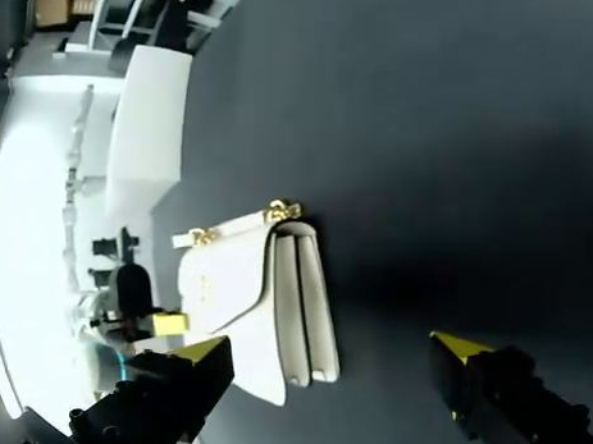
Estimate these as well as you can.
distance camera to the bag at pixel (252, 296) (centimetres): 18.1
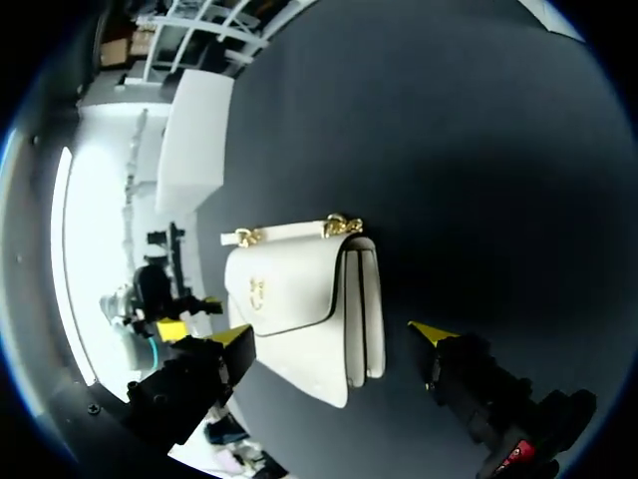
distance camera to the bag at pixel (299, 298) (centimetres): 15.2
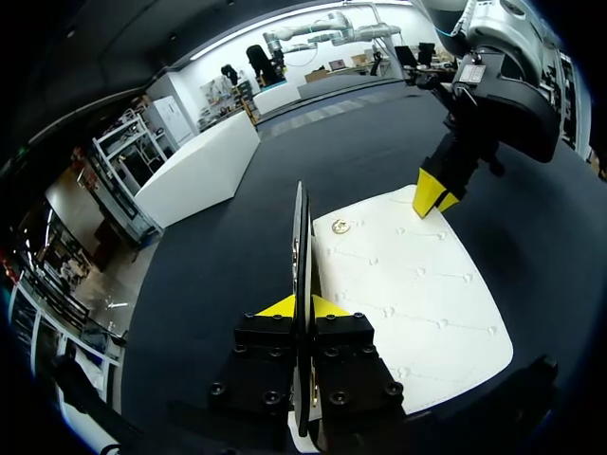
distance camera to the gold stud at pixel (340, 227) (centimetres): 20.7
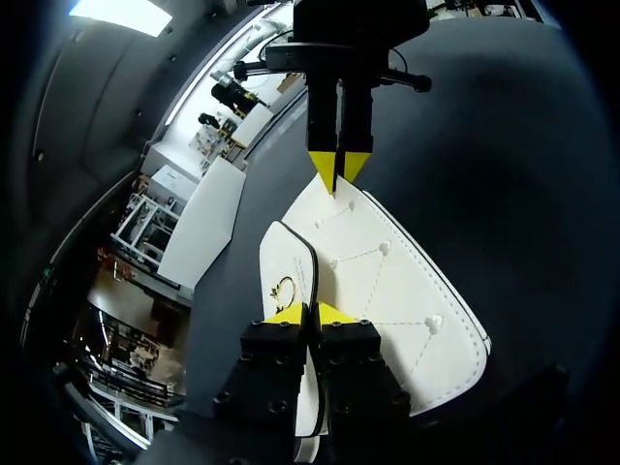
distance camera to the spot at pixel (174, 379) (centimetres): 237.9
